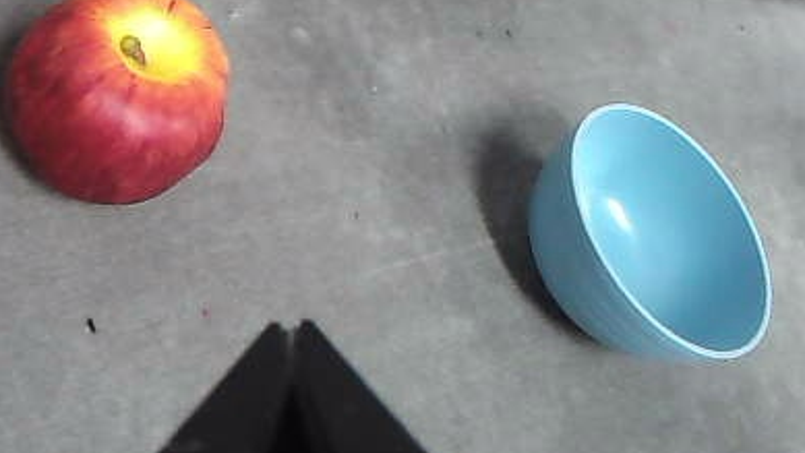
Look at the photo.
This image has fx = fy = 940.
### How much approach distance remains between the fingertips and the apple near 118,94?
About 17.3 centimetres

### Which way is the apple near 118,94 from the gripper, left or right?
Left

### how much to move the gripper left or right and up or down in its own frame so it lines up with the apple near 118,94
Left 5.6 centimetres, down 2.4 centimetres

